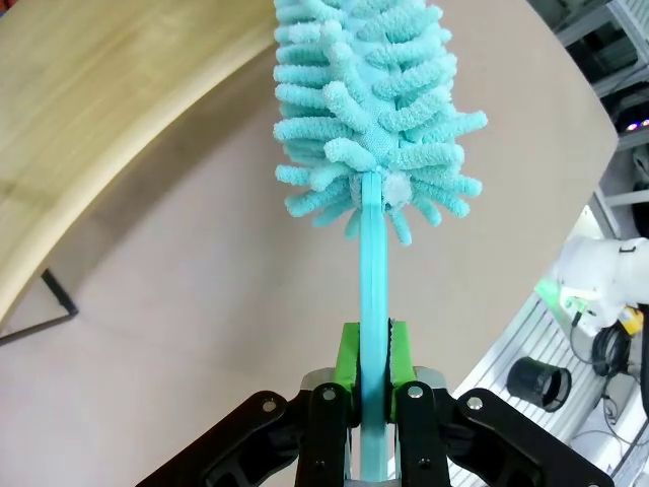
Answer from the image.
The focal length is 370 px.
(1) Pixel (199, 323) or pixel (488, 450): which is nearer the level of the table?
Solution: Pixel (199, 323) is lower.
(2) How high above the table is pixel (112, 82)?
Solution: Its height is 0.165 m.
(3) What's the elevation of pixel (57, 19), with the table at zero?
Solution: It's 0.170 m up.
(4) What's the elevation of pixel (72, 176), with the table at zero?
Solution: Its height is 0.166 m.
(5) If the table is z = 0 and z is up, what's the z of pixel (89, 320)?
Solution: It's 0.000 m up.
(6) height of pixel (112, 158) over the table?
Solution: Its height is 0.166 m.
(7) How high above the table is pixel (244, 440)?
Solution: It's 0.277 m up.
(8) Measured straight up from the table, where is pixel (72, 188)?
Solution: It's 0.166 m up.
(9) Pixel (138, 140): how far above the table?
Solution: It's 0.166 m up.
